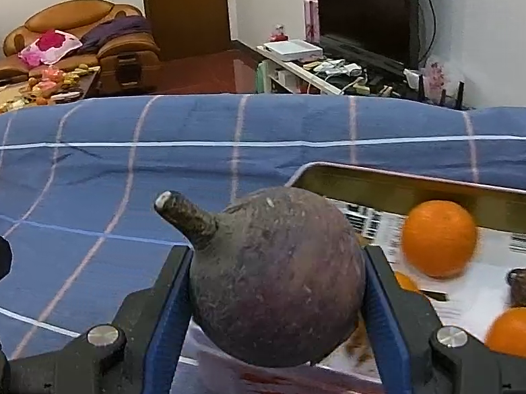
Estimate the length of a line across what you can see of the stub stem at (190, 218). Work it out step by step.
Physical size ≈ 1.6 cm
Endpoints: (162, 192), (212, 238)
Size in pixels = √((212 − 162)² + (238 − 192)²) = 68 px
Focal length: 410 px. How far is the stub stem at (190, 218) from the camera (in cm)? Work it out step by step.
Distance = focal length × physical size ÷ size in pixels = 410 × 1.6 ÷ 68 = 9.6 cm
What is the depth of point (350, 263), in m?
0.10
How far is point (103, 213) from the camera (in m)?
0.31
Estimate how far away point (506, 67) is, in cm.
120.0
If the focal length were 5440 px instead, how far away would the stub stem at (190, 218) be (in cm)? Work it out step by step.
Distance = focal length × physical size ÷ size in pixels = 5440 × 1.6 ÷ 68 = 128.0 cm
